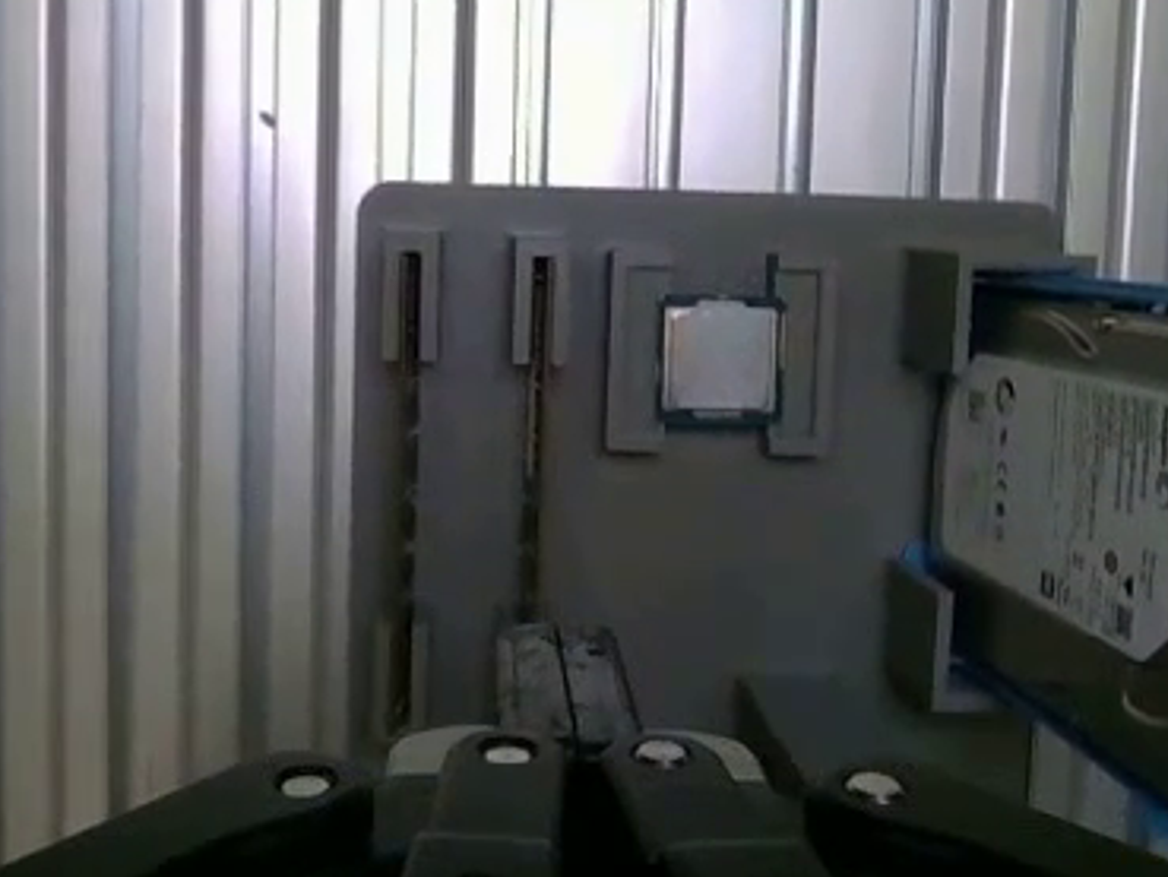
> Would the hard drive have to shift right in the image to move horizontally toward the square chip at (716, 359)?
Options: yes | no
no
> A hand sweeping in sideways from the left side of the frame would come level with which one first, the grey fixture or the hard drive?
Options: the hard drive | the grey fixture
the grey fixture
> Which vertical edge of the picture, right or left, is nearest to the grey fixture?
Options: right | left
right
